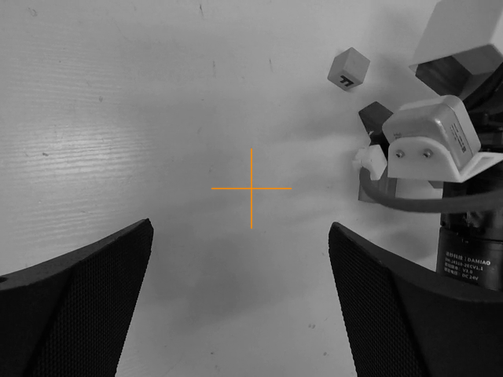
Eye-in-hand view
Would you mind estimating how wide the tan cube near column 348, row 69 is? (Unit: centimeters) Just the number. 4.2
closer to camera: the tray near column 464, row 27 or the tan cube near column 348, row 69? tray
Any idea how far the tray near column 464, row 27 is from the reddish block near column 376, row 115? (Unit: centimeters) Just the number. 11.9
